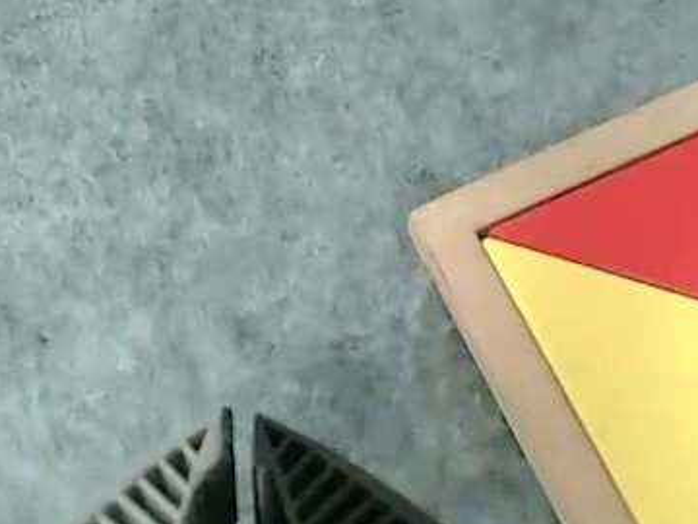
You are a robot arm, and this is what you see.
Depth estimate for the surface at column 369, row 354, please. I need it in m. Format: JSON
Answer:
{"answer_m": 0.173}
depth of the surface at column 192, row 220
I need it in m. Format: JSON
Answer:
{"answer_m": 0.188}
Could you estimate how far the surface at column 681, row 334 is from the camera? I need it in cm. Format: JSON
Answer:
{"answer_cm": 16.0}
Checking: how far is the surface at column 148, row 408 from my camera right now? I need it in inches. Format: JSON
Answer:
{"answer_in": 6.8}
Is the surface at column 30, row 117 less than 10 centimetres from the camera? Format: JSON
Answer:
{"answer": false}
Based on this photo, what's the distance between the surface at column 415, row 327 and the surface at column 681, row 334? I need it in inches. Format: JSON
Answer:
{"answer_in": 1.9}
